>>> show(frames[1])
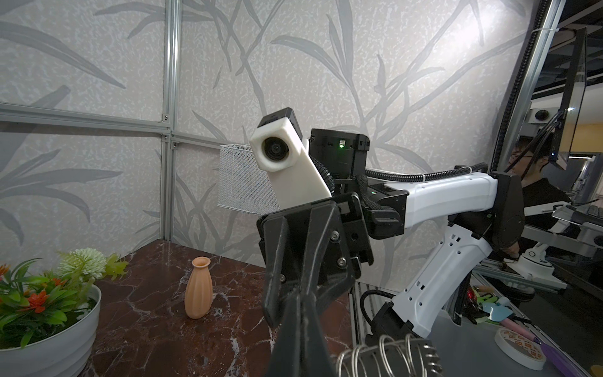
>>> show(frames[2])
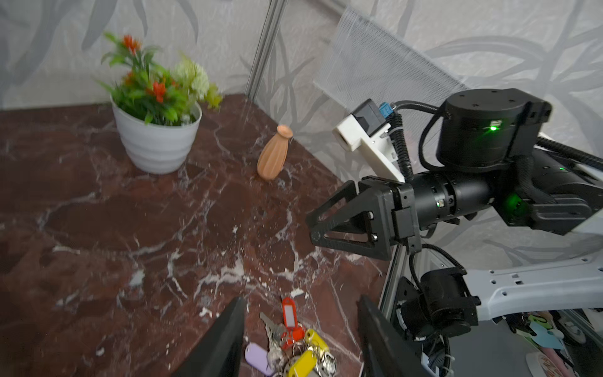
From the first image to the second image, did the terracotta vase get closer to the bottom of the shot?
No.
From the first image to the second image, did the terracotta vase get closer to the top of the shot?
Yes.
